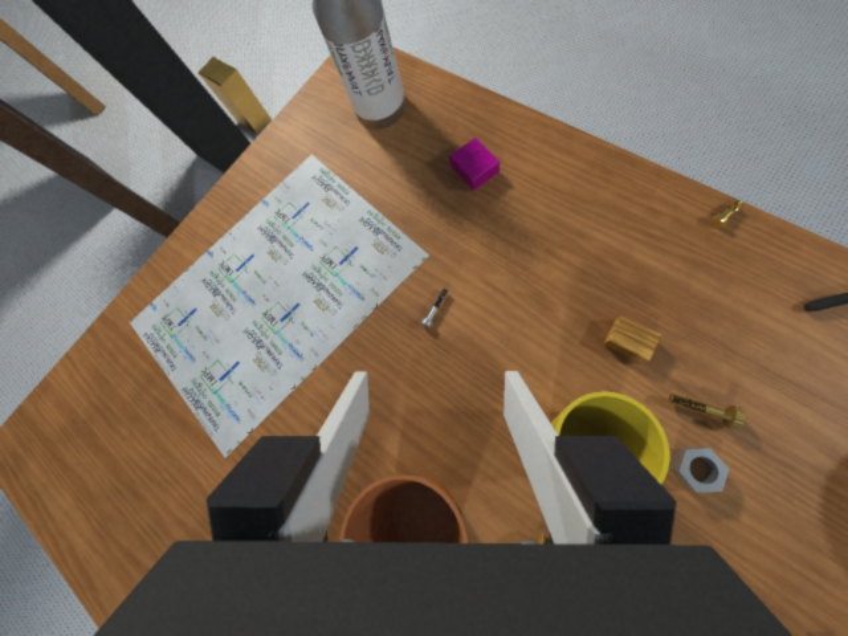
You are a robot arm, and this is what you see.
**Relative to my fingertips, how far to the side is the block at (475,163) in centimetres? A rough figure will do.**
Right 4 cm.

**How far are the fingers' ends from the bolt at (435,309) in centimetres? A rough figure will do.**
22 cm.

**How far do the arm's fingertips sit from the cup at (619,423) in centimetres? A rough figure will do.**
19 cm.

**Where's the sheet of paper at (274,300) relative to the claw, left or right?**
Left.

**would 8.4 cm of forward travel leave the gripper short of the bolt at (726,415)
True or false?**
True.

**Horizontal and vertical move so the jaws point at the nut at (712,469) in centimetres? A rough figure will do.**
Right 23 cm / down 12 cm.

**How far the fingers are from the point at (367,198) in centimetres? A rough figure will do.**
33 cm.

